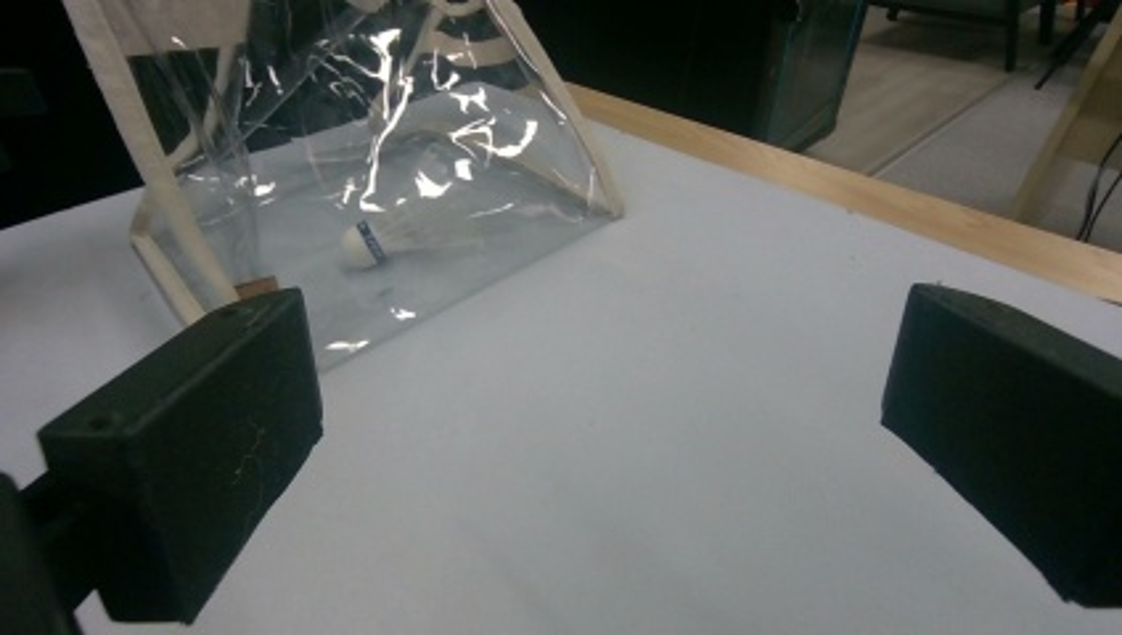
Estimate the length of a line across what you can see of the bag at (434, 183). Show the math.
Actual size ≈ 25.4 cm
Opposite edges: (146, 183), (612, 183)
Size in pixels = 612 − 146 = 466 px
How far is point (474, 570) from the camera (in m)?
0.207
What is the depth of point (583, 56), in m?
1.495
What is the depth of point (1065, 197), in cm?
140.9
